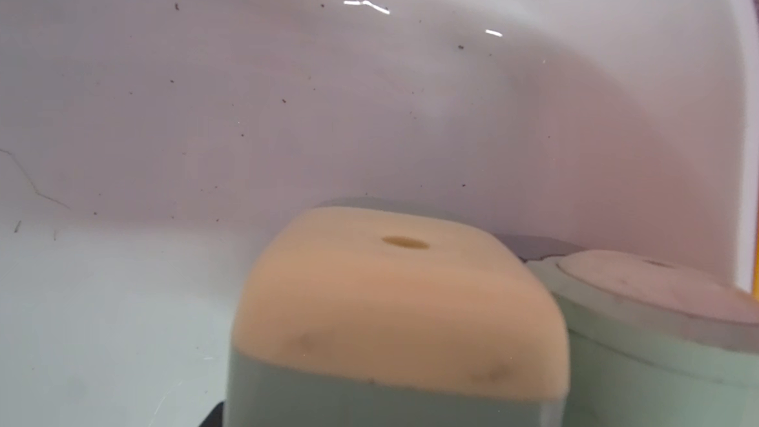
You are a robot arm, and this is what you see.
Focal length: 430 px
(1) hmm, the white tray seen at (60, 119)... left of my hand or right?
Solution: Left
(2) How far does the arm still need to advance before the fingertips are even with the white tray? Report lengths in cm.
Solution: 5.6 centimetres
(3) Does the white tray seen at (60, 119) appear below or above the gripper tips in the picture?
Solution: Above
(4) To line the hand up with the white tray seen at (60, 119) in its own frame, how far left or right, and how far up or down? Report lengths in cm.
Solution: Left by 9.2 centimetres / up by 4.3 centimetres
